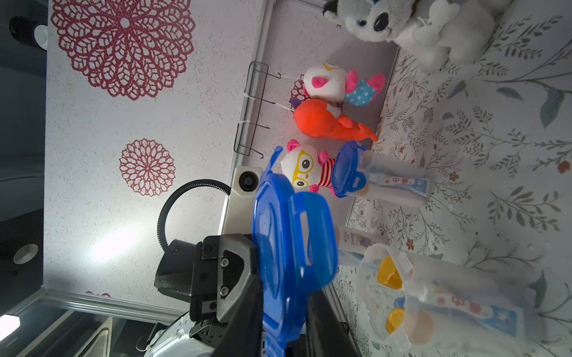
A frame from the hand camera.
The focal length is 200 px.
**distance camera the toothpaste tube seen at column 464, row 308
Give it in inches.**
6.8 inches

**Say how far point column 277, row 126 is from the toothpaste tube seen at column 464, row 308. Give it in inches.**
20.9 inches

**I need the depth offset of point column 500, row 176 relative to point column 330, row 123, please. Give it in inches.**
-11.3 inches

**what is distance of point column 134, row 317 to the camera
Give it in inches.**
27.1 inches

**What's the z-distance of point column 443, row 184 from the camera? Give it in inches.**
12.2 inches

